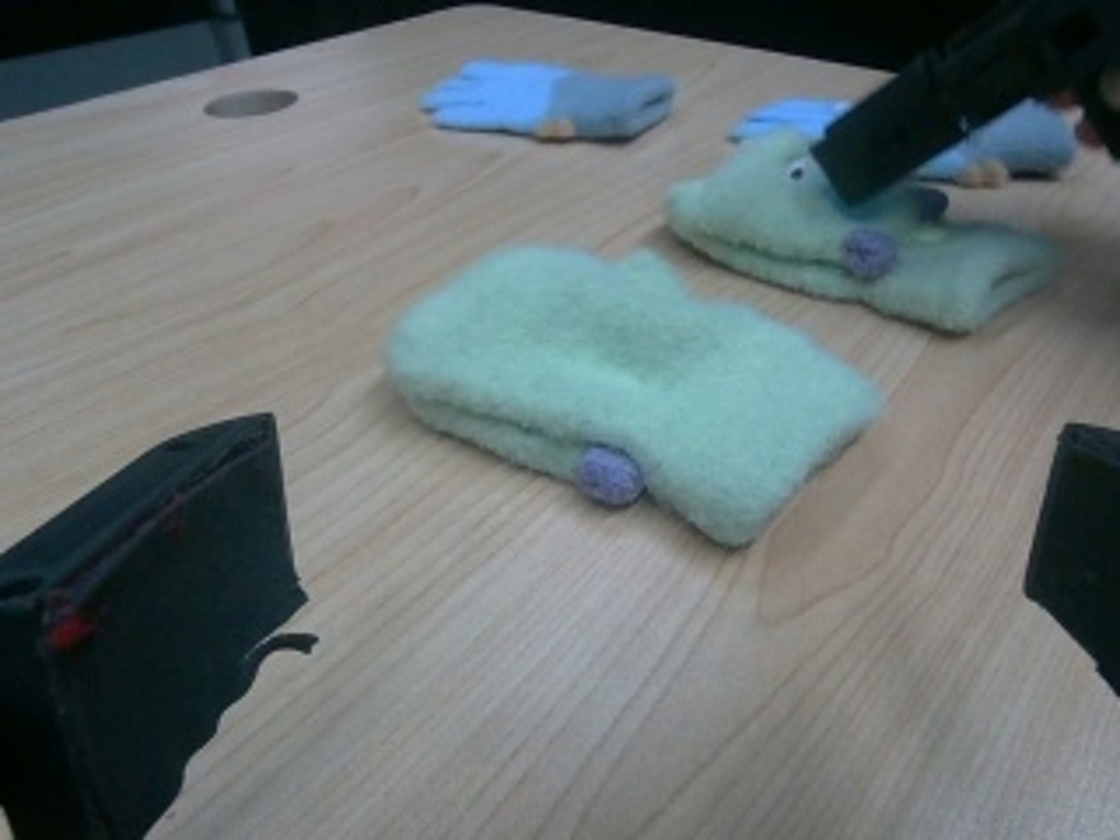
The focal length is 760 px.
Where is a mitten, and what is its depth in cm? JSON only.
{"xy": [540, 99], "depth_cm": 37.3}
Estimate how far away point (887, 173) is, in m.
0.224
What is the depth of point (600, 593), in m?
0.157
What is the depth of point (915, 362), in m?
0.217
